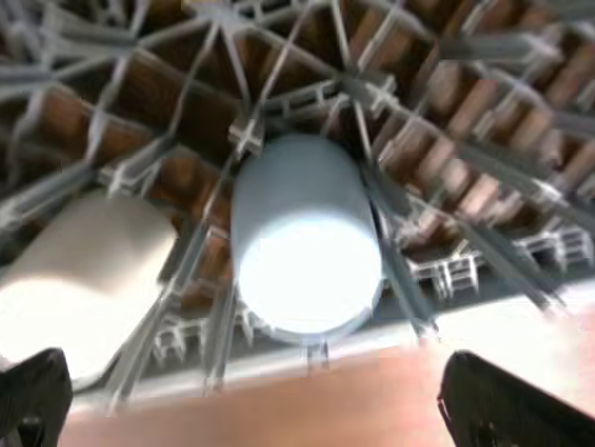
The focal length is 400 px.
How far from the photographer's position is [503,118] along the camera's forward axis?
0.24 m

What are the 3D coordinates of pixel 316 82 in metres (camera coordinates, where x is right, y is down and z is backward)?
(0.010, -0.076, -0.220)

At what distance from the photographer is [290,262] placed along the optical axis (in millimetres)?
153

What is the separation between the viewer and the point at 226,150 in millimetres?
238

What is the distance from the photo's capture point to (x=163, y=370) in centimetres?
28.5

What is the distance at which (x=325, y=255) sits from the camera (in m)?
0.15

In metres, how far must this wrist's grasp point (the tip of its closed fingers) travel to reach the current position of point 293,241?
0.06

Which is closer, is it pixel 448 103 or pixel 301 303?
pixel 301 303

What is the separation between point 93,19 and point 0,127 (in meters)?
0.09

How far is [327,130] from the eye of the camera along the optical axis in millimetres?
229

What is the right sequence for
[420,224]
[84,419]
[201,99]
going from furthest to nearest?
1. [84,419]
2. [420,224]
3. [201,99]

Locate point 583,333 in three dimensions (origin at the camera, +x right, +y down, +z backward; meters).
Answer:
(0.205, 0.079, -0.311)

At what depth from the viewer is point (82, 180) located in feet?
0.70

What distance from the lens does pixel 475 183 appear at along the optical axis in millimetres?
256

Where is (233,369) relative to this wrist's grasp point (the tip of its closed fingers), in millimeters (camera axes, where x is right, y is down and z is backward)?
(-33, 64, -173)

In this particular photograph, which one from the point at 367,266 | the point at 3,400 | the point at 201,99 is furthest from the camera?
the point at 201,99

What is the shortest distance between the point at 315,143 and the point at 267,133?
3.2 cm

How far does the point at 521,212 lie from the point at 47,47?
0.29 meters

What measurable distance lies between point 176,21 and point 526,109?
20.0 centimetres

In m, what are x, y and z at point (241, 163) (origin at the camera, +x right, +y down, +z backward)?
(-0.034, -0.036, -0.236)

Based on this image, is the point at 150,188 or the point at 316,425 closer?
the point at 150,188

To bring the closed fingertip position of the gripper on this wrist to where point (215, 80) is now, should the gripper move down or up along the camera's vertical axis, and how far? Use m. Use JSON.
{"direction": "up", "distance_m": 0.114}

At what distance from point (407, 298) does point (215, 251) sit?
0.414 feet

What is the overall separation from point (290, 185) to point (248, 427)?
257 millimetres

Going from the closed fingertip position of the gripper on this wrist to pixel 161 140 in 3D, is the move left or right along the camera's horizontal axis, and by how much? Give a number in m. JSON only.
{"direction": "left", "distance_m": 0.062}

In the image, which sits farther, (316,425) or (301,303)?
(316,425)

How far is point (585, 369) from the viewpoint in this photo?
32.4 cm
